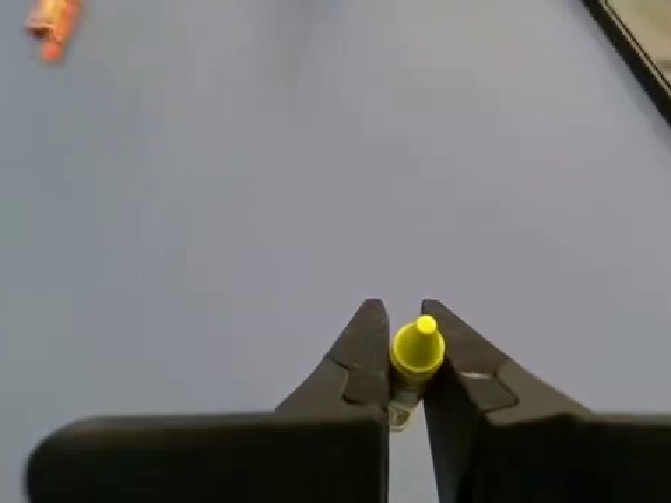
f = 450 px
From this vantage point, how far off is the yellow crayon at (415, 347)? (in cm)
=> 7.7 cm
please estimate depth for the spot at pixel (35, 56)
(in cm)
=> 39.9 cm
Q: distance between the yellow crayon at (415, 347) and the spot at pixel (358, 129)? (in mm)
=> 354 mm
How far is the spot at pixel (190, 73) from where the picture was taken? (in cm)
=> 41.4 cm
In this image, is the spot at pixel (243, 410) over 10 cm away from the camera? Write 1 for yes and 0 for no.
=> 1
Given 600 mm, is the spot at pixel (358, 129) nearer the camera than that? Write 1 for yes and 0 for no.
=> 1
